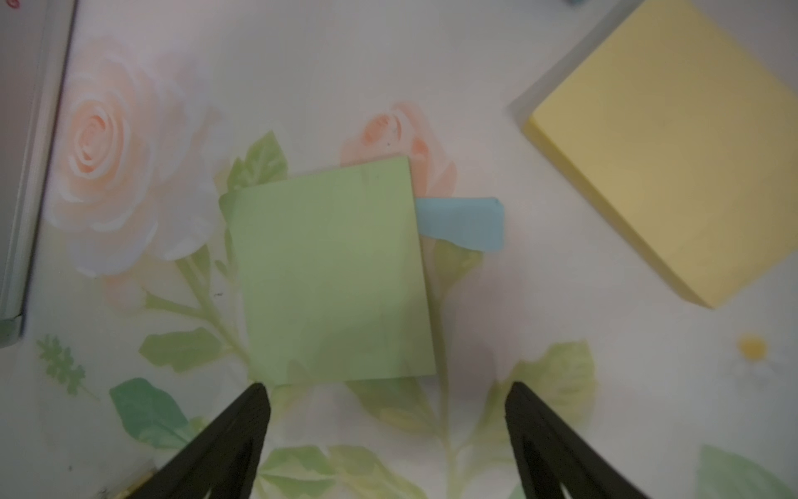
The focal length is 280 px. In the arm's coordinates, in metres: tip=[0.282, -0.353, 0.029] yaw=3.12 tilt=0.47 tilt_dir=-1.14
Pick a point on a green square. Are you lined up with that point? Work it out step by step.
Green square: pixel (322, 231)
Going straight down, the gripper lands at: (402, 368)
Error right in the picture ≈ -0.035 m
Error up in the picture ≈ 0.053 m
Picture right, in the arm's axes = (cos(yaw), sin(yaw)) = (cos(3.12), sin(3.12)) = (-1.000, 0.022)
Picture up, in the arm's axes = (-sin(yaw), cos(yaw)) = (-0.022, -1.000)
Move = error right * picture right + error up * picture up = -0.035 * (-1.000, 0.022) + 0.053 * (-0.022, -1.000) = (0.034, -0.054) m
Goal = tip + move = (0.282, -0.353) + (0.034, -0.054) = (0.316, -0.407) m
Distance to move = sqrt(0.034^2 + (-0.054)^2) = 0.064 m
Lined up (within 0.02 m)? 0.064 >= 0.02, so no
